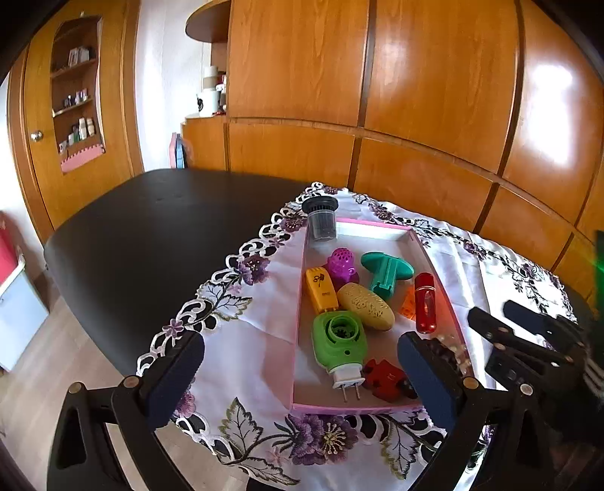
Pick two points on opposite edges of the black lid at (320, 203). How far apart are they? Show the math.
Physical span ≈ 5.7 cm
Endpoints: (301, 206), (338, 202)
Span in the image = √((338 - 301)² + (206 - 202)²) = 37 px
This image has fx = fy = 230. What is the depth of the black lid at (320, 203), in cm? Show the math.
Depth = focal length · physical span / span in the image = 230 · 5.7 / 37 = 35.4 cm
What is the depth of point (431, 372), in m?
0.07
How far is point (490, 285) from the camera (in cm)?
32.9
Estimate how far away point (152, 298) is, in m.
0.27
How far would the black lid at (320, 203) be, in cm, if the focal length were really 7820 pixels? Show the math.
Depth = focal length · physical span / span in the image = 7820 · 5.7 / 37 = 1204.7 cm
